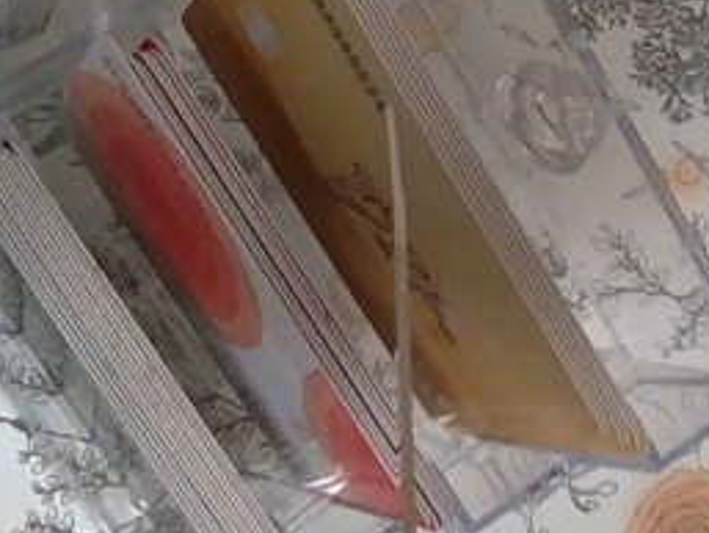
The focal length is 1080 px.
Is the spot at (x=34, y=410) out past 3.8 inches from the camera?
yes

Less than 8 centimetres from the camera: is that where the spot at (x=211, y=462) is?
no

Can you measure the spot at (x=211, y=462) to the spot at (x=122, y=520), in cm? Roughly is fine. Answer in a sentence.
As the crow flies, the spot at (x=211, y=462) to the spot at (x=122, y=520) is 6 centimetres.

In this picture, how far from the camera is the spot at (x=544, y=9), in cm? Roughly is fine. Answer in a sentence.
The estimated depth of the spot at (x=544, y=9) from the camera is 25 centimetres.

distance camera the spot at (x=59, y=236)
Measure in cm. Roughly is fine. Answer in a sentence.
The spot at (x=59, y=236) appears at a camera distance of 17 centimetres.

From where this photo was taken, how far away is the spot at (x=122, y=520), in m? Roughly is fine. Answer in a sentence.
The spot at (x=122, y=520) has a depth from the camera of 0.23 metres.

